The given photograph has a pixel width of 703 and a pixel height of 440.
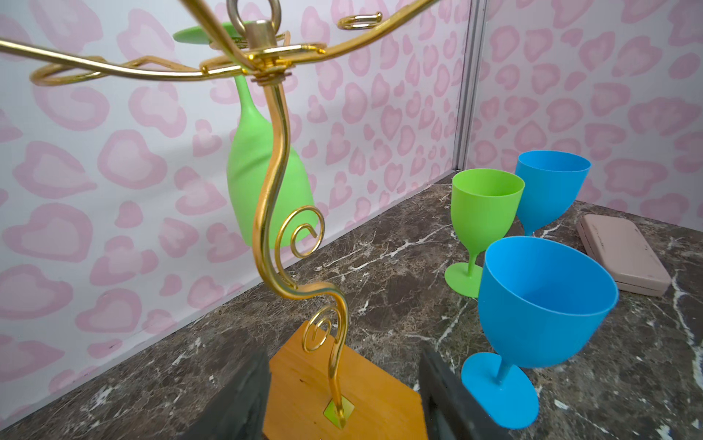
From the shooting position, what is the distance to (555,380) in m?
0.28

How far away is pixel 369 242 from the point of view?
52.1 centimetres

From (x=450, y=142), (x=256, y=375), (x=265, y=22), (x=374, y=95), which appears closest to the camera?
(x=256, y=375)

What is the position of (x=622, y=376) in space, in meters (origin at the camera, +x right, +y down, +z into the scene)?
(0.311, 0.163, 0.273)

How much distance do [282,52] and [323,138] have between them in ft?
1.31

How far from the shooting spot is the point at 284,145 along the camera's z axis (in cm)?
12.7

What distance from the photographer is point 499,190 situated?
34.8 centimetres

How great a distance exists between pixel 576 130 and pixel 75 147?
92.1 centimetres

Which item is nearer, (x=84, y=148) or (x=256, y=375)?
(x=256, y=375)

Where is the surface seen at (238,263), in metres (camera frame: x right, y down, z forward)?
(-0.198, 0.077, 0.464)

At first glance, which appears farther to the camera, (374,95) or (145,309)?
(374,95)

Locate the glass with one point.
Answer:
(258, 171)

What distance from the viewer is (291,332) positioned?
36.7 cm

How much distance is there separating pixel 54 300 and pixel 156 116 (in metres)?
0.26

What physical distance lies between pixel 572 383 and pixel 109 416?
545mm

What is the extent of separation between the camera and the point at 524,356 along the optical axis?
0.20m

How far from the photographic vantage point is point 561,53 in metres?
0.55

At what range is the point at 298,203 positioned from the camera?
23.5cm
